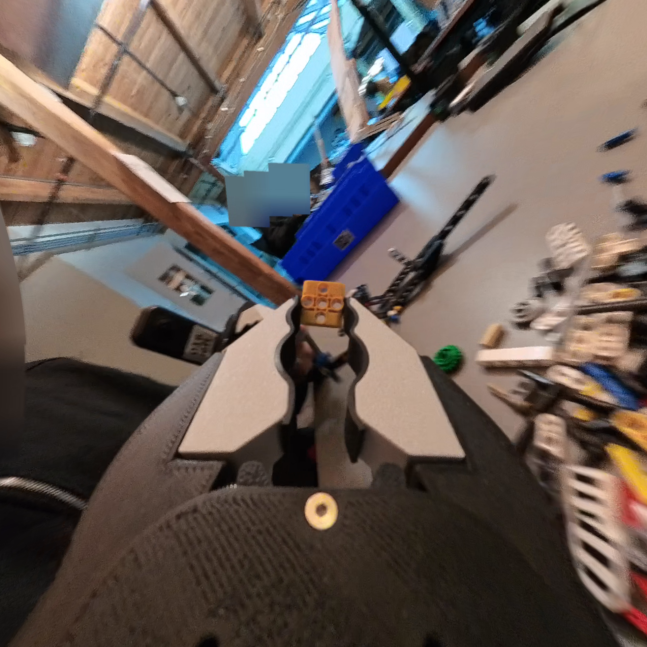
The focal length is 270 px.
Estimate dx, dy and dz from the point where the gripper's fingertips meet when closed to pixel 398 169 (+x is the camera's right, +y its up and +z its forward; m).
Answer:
(0.200, 0.396, 0.571)

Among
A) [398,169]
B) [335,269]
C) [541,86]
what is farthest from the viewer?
[398,169]

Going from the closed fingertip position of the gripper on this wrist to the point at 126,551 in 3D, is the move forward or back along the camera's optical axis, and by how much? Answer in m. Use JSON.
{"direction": "back", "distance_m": 0.108}

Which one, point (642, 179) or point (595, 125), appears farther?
point (595, 125)

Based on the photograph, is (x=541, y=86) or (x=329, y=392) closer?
(x=329, y=392)

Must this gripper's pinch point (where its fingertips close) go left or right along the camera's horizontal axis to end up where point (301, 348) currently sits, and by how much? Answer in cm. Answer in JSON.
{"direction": "left", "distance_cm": 2.4}

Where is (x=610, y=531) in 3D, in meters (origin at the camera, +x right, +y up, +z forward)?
(0.091, -0.066, 0.086)

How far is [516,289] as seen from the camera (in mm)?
183

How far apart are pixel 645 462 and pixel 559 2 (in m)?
0.607

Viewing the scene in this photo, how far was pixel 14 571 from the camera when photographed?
17.3 cm

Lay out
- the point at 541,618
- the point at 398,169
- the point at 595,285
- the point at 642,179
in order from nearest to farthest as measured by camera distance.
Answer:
1. the point at 541,618
2. the point at 595,285
3. the point at 642,179
4. the point at 398,169

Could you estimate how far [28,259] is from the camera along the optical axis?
337.4 cm

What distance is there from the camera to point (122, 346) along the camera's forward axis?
140.96 inches

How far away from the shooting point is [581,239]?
0.165m

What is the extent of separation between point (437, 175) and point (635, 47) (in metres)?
0.224

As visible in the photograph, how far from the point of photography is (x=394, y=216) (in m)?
0.498

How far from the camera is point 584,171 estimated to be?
19.7 centimetres

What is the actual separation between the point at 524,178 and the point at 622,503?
26.6 cm

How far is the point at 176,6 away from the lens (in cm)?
329.7

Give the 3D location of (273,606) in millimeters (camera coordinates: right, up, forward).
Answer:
(-7, -41, 40)

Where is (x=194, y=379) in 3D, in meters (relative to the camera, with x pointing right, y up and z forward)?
(-0.039, -0.017, 0.083)

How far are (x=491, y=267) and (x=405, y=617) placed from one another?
0.754ft

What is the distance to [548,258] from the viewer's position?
16.8 centimetres

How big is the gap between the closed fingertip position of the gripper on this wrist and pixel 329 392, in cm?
17.3

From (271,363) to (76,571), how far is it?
0.188 feet

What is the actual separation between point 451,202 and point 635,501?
33.6 cm

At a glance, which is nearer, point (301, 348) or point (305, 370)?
point (301, 348)
